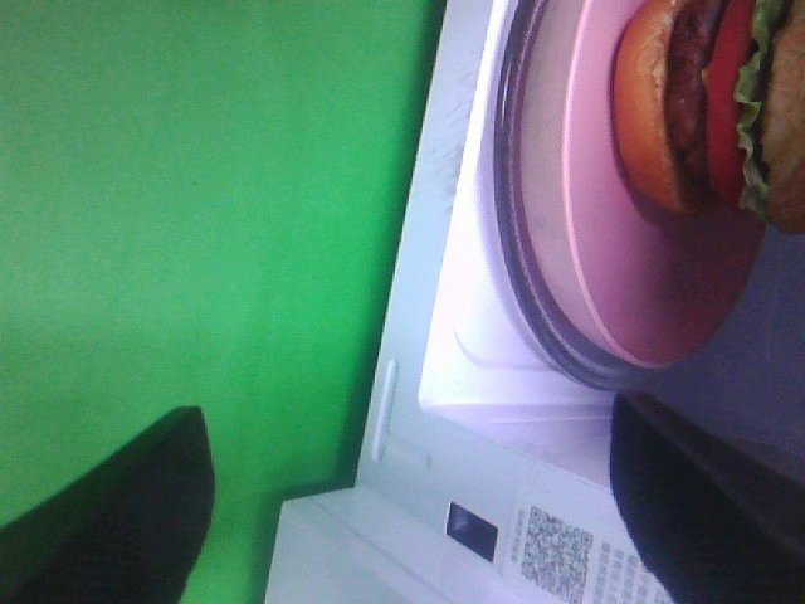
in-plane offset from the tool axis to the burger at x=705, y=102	119 millimeters to the right and 48 millimeters up
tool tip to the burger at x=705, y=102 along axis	149 millimeters
